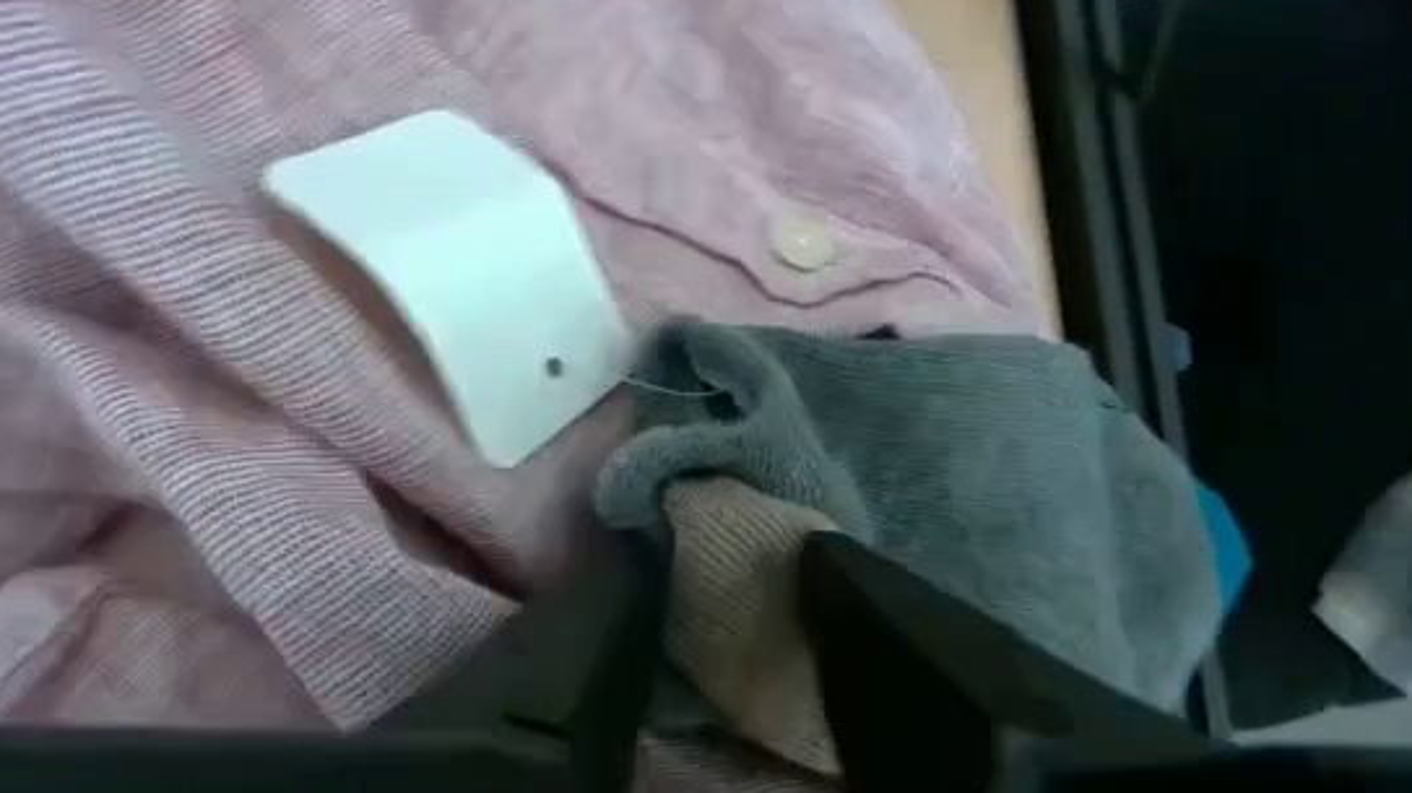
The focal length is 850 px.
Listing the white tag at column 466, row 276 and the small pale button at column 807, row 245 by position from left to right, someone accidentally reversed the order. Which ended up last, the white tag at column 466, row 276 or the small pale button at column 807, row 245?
The white tag.
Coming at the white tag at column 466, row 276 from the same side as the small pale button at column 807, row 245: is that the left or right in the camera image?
Right.
